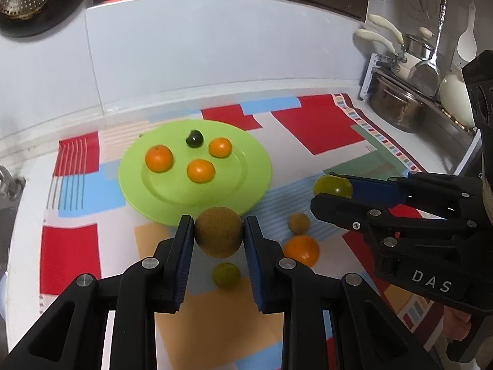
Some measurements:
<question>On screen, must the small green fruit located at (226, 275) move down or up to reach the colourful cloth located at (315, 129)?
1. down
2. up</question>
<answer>2</answer>
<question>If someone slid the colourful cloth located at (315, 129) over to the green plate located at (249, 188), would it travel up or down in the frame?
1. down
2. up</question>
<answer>1</answer>
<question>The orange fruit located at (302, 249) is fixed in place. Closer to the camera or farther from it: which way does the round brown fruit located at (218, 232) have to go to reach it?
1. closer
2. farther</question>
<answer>2</answer>
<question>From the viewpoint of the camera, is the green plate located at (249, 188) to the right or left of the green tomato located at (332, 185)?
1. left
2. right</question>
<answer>1</answer>
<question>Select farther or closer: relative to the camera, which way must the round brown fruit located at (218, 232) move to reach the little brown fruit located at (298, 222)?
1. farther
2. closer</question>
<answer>1</answer>
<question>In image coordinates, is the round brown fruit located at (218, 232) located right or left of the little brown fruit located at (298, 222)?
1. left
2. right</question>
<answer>1</answer>
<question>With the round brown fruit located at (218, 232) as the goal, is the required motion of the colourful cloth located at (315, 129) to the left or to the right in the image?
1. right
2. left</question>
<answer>2</answer>
